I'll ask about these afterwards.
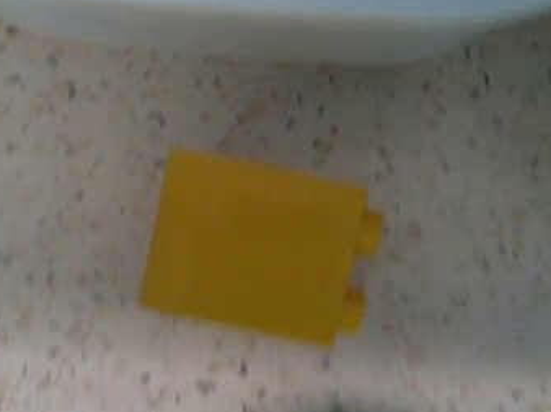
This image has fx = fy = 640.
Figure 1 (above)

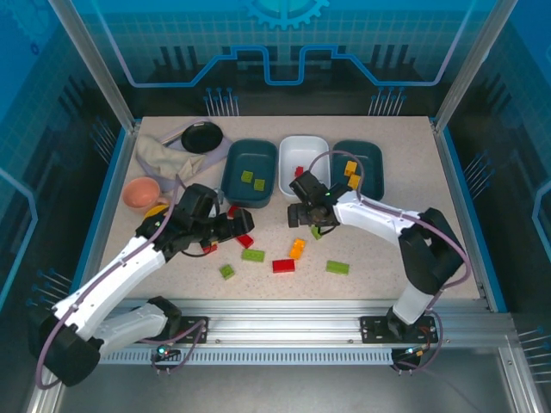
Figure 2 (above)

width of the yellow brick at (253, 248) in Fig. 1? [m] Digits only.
0.038
